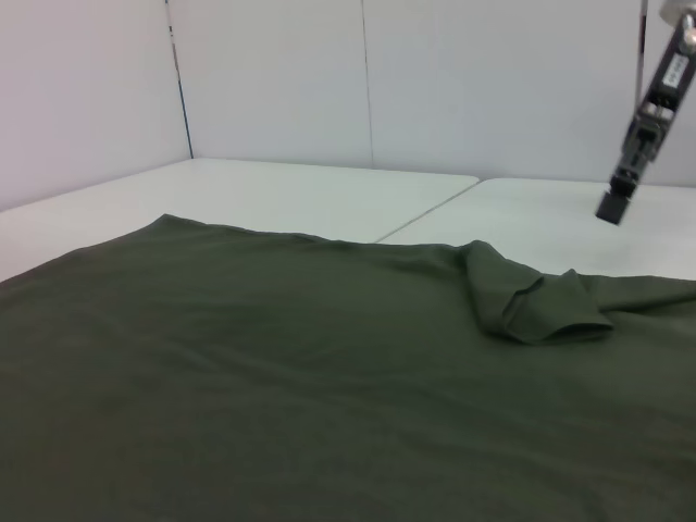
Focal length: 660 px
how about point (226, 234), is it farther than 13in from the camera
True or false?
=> True.
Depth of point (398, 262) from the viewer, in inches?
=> I'd say 24.1in.
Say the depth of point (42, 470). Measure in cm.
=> I'd estimate 36.6cm.
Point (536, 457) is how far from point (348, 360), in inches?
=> The distance is about 5.9in.
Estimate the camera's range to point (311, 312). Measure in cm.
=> It's roughly 53.2cm from the lens.
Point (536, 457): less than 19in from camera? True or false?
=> True.
